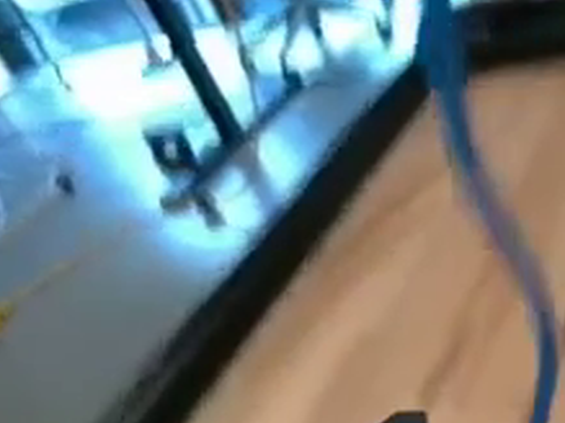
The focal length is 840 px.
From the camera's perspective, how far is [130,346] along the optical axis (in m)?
2.165

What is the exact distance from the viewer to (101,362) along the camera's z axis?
7.090 ft

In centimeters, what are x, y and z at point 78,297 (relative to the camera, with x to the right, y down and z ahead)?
(-56.6, 25.5, 254.2)

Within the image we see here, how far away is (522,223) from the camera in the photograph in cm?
35.1

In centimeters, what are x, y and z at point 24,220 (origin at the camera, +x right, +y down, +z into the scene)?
(-90.2, 4.5, 327.2)

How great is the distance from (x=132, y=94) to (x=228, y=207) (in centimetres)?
155.3

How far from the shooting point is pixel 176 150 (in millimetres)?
3038

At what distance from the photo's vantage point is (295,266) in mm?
400

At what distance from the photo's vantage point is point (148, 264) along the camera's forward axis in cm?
252.8

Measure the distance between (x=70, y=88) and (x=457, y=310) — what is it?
424.9 cm

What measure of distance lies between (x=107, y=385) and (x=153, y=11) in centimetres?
123.5

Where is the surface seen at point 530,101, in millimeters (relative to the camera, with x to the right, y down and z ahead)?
(134, -60, 445)

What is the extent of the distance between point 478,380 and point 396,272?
0.296 feet

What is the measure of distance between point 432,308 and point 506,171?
101 millimetres

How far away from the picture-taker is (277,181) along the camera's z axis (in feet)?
8.606

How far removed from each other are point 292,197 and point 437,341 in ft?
0.453

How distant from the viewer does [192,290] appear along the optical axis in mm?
2280

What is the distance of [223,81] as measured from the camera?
331.2 cm
